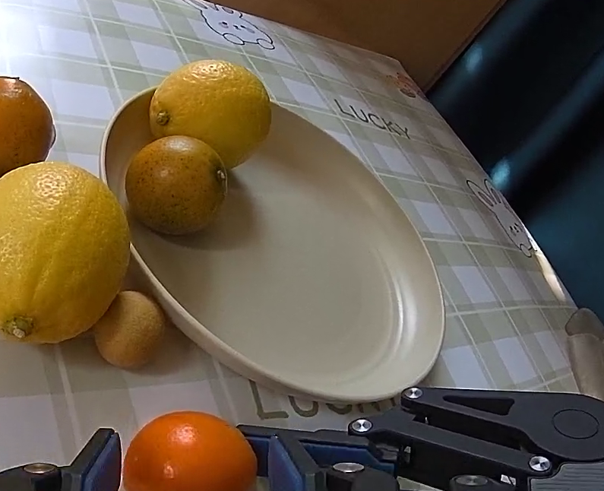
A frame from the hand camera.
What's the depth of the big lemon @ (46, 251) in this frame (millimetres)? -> 150 mm.
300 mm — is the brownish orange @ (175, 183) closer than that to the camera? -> Yes.
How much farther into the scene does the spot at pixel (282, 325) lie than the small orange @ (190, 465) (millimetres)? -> 112 mm.
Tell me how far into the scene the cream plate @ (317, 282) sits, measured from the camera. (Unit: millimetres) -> 289 mm.
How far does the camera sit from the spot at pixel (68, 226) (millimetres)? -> 156 mm.
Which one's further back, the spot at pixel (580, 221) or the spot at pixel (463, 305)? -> The spot at pixel (580, 221).
